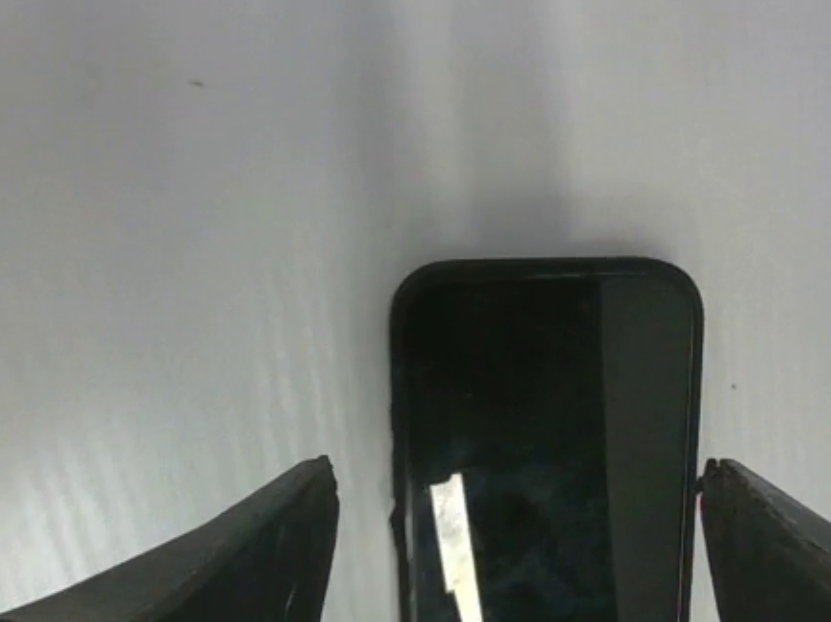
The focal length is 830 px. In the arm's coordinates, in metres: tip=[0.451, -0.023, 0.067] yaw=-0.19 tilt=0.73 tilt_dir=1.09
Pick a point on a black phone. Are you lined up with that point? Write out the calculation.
Black phone: pixel (546, 536)
Going straight down, the gripper lands at: (465, 415)
Error right in the picture: about 0.021 m
Error up in the picture: about -0.033 m
Picture right, in the arm's axes = (cos(yaw), sin(yaw)) = (cos(-0.19), sin(-0.19)) = (0.982, -0.189)
Picture up, in the arm's axes = (-sin(yaw), cos(yaw)) = (0.189, 0.982)
Move = error right * picture right + error up * picture up = 0.021 * (0.982, -0.189) + (-0.033) * (0.189, 0.982) = (0.014, -0.036) m
Goal = tip + move = (0.451, -0.023) + (0.014, -0.036) = (0.465, -0.059) m
Distance to move = sqrt(0.014^2 + (-0.036)^2) = 0.039 m
Lined up (within 0.02 m)? 0.039 >= 0.02, so no
